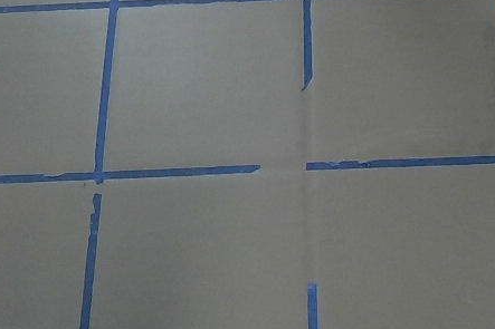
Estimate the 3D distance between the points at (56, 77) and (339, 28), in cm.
35.0
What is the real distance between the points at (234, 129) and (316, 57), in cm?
13.8
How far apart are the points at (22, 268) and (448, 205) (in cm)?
47.2
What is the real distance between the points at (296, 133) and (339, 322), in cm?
22.8
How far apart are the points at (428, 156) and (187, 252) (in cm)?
28.9
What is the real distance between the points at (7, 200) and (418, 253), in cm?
46.7
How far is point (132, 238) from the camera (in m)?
0.861
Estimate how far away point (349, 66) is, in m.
0.937
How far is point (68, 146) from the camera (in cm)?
90.9
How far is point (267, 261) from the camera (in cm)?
84.0
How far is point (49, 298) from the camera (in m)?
0.836
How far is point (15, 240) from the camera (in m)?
0.869
